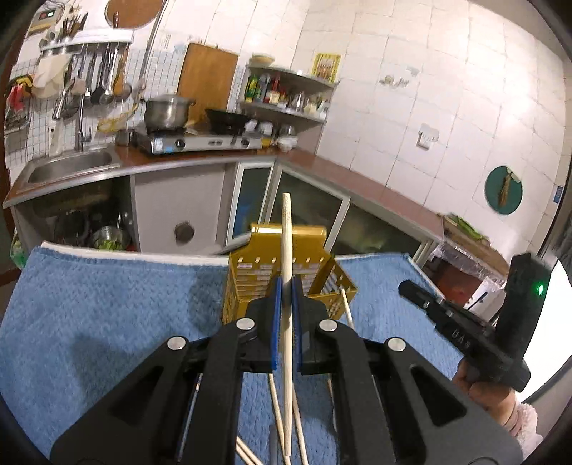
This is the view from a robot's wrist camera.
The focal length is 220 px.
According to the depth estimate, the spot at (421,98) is 1.2 m from the camera.
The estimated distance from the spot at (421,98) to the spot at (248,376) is 1.8 m.
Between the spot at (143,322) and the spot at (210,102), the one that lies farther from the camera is the spot at (210,102).
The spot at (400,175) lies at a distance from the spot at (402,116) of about 0.4 m.
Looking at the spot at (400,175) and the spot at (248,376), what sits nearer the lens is the spot at (248,376).
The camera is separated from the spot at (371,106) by 1.4 m.
